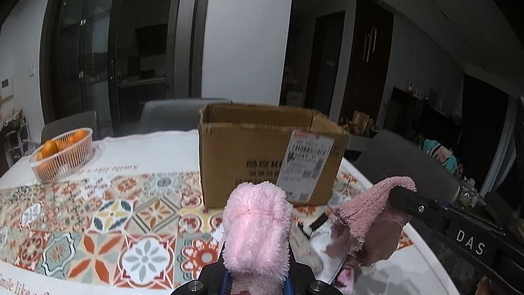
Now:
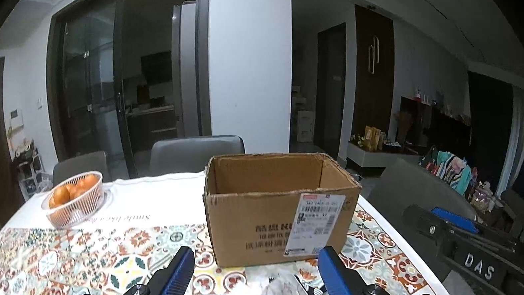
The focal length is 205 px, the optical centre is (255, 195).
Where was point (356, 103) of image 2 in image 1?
[346, 88]
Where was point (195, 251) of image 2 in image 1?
[183, 194]
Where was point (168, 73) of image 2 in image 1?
[163, 45]
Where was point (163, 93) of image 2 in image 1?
[154, 66]
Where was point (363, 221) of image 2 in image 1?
[349, 182]
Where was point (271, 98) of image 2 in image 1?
[263, 72]
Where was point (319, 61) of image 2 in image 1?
[314, 45]
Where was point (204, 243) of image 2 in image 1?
[192, 187]
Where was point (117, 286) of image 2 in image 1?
[100, 228]
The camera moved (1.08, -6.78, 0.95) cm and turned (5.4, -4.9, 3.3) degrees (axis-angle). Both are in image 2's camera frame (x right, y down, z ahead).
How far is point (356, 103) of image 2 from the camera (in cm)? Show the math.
Same point in image 1: (346, 88)
Lens distortion: too large to triangulate
Depth by eye ≈ 216.9 cm
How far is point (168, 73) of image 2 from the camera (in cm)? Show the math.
Same point in image 1: (163, 45)
Lens distortion: too large to triangulate
Depth by eye ≈ 281.9 cm
